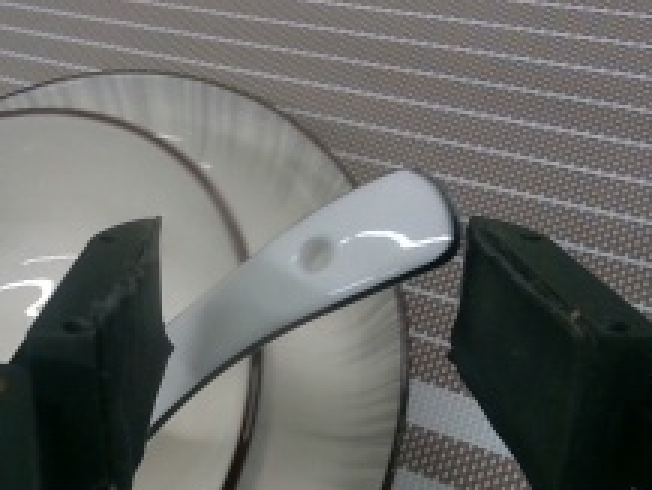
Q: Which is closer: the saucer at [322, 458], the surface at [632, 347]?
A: surface at [632, 347]
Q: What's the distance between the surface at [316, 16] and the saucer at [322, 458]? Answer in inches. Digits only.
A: 6.3
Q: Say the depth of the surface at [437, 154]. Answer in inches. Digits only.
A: 8.3
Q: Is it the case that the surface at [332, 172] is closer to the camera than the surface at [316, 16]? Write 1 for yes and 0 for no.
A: 1
